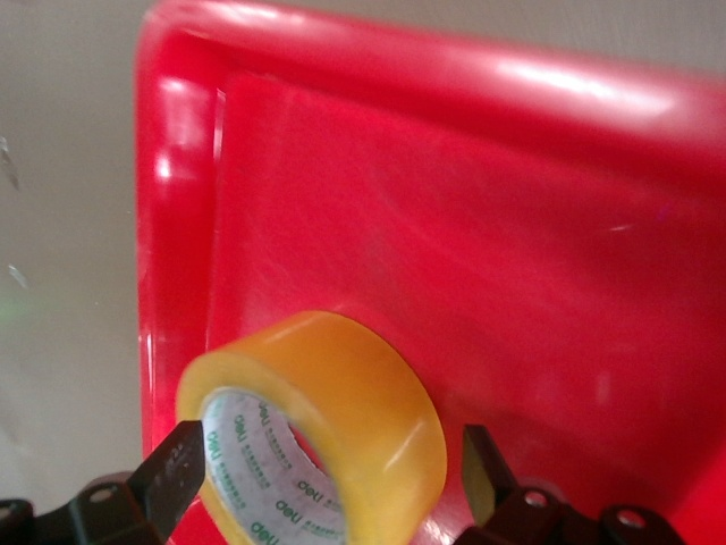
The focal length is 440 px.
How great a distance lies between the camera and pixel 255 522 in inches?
7.63

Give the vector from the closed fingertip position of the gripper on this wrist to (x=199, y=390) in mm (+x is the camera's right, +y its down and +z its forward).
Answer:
(-57, -13, 15)

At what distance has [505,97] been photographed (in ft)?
0.37

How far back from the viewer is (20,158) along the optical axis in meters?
0.35

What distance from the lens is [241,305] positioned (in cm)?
23.0

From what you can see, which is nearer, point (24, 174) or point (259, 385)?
point (259, 385)

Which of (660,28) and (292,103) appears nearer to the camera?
(660,28)

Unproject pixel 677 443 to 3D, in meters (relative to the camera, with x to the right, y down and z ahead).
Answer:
(0.090, 0.049, 0.126)

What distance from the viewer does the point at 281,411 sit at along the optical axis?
0.489 ft

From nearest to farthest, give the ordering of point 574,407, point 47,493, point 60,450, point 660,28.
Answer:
point 660,28 → point 574,407 → point 60,450 → point 47,493

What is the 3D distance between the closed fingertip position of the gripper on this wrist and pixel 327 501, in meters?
0.07

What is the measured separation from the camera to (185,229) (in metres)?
0.22

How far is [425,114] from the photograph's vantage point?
14.0 cm

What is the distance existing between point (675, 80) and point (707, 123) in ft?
0.08

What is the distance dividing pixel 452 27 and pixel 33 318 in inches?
18.81

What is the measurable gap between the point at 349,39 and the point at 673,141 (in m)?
0.09

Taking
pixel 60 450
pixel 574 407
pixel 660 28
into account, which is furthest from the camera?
pixel 60 450

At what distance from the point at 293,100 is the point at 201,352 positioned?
15.8 centimetres

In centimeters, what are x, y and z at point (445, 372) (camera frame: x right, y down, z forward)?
(3.0, 3.7, 16.6)

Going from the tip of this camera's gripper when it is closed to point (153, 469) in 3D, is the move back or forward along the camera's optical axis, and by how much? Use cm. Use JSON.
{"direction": "back", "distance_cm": 4.5}

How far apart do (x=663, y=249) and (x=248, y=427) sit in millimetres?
184

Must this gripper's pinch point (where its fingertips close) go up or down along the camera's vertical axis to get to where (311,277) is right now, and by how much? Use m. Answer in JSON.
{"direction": "up", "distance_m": 0.058}

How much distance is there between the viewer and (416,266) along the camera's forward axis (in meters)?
0.16

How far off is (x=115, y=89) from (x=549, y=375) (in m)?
0.27

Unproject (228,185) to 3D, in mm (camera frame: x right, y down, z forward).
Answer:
(-66, -43, 212)

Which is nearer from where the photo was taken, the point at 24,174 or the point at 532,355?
the point at 532,355

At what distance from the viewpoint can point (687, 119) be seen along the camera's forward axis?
0.09 m
